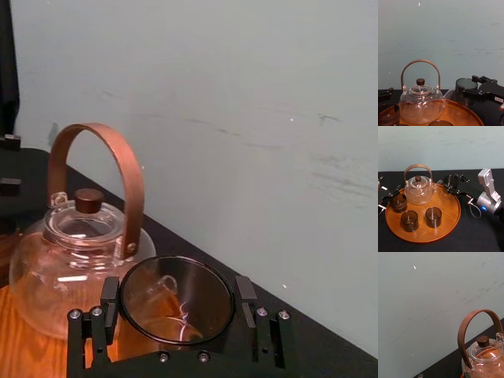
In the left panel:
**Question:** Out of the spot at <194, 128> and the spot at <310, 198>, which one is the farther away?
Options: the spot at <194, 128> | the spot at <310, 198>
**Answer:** the spot at <194, 128>

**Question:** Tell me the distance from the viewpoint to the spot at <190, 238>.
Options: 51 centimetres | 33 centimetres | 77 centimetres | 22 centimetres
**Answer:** 51 centimetres

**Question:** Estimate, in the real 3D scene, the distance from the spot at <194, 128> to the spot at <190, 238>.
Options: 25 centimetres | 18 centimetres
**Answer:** 18 centimetres

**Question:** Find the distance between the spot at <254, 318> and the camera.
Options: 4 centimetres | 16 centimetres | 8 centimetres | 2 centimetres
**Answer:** 16 centimetres

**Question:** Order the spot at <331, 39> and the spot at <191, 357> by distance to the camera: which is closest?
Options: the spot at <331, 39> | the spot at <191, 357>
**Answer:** the spot at <191, 357>

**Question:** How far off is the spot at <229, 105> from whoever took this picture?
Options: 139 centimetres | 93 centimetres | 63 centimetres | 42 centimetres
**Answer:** 42 centimetres

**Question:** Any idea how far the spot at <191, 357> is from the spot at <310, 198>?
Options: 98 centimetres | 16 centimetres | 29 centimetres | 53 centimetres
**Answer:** 29 centimetres

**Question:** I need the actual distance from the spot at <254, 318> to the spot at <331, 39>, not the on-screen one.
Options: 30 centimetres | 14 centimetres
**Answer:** 30 centimetres

